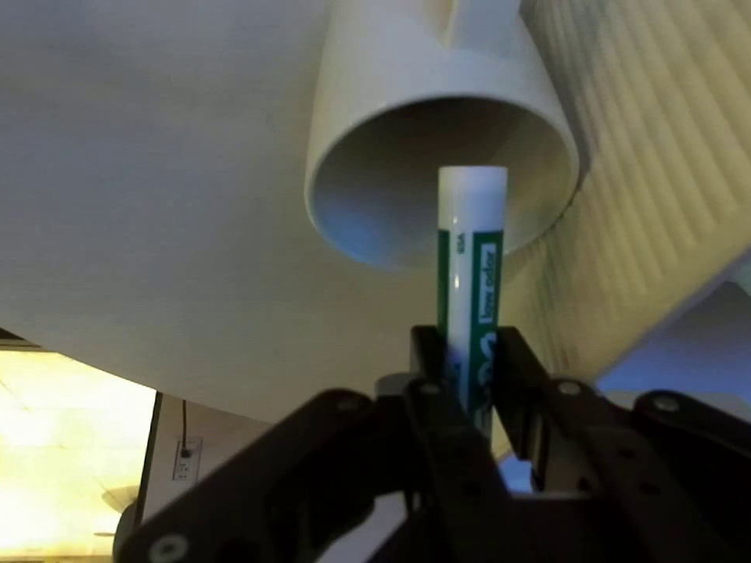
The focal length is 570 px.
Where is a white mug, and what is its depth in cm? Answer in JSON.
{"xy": [384, 87], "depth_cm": 14.9}
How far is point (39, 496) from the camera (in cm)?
348.5
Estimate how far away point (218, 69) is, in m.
0.26
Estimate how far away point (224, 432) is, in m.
1.50
